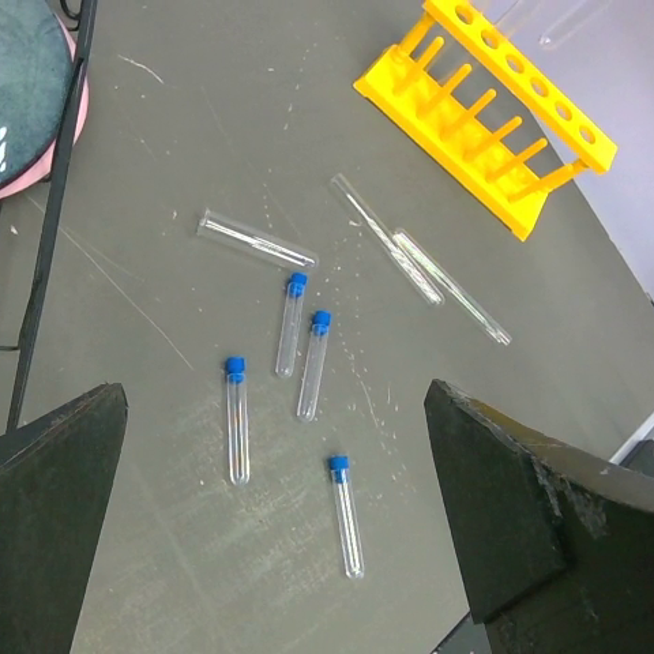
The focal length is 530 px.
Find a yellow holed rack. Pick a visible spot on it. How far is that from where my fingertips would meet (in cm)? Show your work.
Where the fingertips would meet: at (273, 396), depth ~ 14.9 cm
Yellow holed rack: at (421, 105), depth ~ 53.2 cm
Ahead = object depth - fingertip depth = 53.2 - 14.9 = 38.3 cm
Right of the fingertips ~ 15.1 cm
Down from the fingertips ~ -24.3 cm
Distance = sqrt(ahead**2 + right**2 + down**2) = sqrt(38.3**2 + 15.1**2 + (-24.3)**2) = 47.8 cm
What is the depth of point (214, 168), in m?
0.432
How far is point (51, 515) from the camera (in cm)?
10.2
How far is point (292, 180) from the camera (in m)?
0.459
